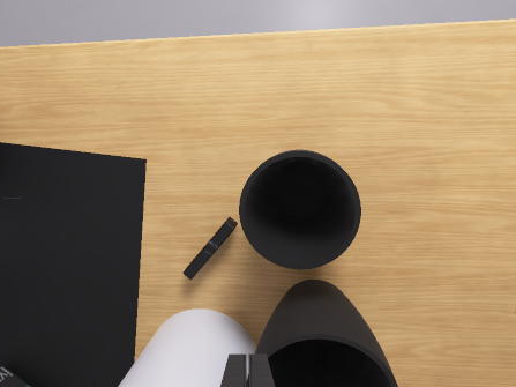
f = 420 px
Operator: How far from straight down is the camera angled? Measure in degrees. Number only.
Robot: 13
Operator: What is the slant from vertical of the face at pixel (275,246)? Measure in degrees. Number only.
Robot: 5
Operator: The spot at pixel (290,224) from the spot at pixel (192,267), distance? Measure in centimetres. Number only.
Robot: 8
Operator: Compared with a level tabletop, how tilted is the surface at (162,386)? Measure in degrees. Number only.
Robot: 89
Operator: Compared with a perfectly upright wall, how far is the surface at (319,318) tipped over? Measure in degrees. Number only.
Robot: 4
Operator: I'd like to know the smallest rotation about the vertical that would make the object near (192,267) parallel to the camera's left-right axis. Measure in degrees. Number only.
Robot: 51
